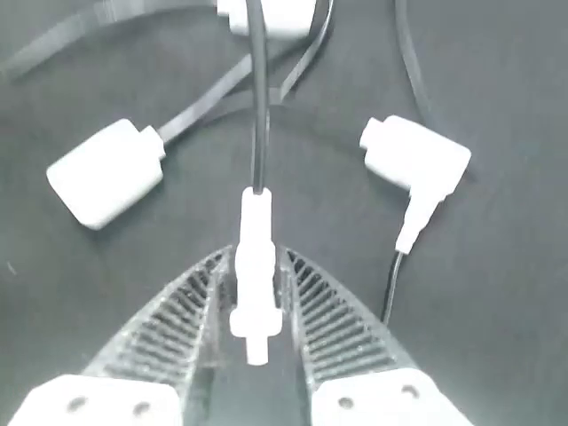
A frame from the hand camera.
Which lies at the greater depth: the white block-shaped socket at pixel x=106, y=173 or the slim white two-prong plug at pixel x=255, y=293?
white block-shaped socket
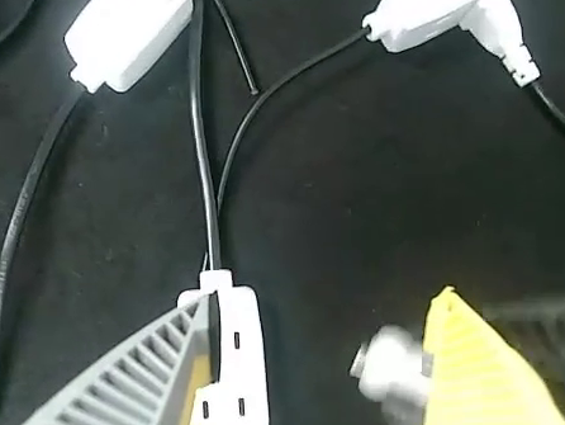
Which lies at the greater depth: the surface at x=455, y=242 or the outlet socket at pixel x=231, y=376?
surface at x=455, y=242
